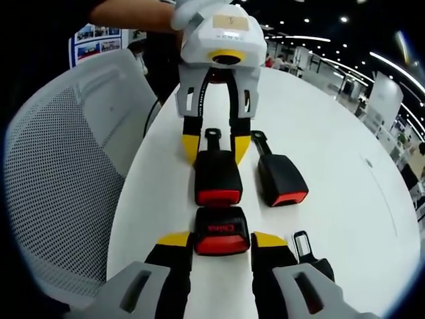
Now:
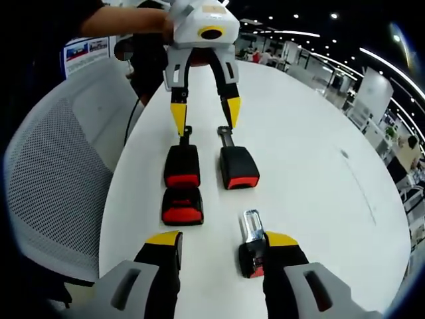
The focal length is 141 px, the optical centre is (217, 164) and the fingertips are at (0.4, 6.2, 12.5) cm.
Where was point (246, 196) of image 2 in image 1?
[291, 214]
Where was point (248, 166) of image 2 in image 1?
[295, 179]
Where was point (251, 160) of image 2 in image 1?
[297, 172]
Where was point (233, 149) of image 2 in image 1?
[274, 158]
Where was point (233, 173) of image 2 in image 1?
[281, 188]
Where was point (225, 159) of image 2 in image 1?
[268, 171]
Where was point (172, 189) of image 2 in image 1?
[206, 208]
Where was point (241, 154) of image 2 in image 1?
[284, 164]
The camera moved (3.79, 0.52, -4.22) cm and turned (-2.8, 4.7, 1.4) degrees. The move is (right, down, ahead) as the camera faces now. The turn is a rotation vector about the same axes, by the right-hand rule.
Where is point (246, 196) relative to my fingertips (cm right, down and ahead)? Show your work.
In image 1: (291, 214)
Lens distortion: too large to triangulate
Depth by eye ≈ 20.6 cm
Right of the camera ≈ 4.4 cm
Down from the camera ≈ 4.8 cm
Offset = (right, down, depth) − fingertips = (4.4, 4.8, 20.6) − (0.4, 6.2, 12.5) = (4.0, -1.4, 8.1) cm
Would closing now pinch that exact spot? no
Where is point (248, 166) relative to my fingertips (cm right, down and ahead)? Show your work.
In image 1: (295, 179)
Lens distortion: too large to triangulate
Depth by eye ≈ 20.3 cm
Right of the camera = (x − centre x) × depth ÷ focal length = (248 − 217) × 20.3 ÷ 141 = 4.5 cm
Down from the camera = (y − centre y) × depth ÷ focal length = (166 − 164) × 20.3 ÷ 141 = 0.3 cm
Offset = (right, down, depth) − fingertips = (4.5, 0.3, 20.3) − (0.4, 6.2, 12.5) = (4.1, -5.9, 7.8) cm
Would closing now pinch that exact spot? no
